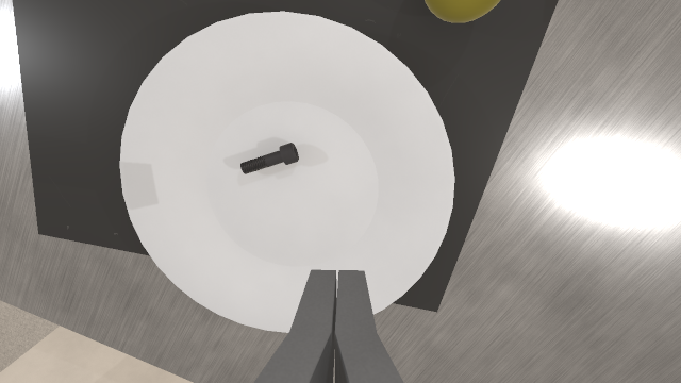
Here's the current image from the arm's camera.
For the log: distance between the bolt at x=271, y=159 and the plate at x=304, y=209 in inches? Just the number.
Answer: 1.6
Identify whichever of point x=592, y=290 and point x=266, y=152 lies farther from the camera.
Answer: point x=592, y=290
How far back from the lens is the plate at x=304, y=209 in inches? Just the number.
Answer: 7.7
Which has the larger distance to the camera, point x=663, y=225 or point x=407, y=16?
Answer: point x=663, y=225
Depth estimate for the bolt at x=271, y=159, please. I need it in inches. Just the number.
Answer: 6.9
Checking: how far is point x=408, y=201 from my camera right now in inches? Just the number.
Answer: 7.3
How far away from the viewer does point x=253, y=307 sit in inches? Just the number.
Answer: 8.1
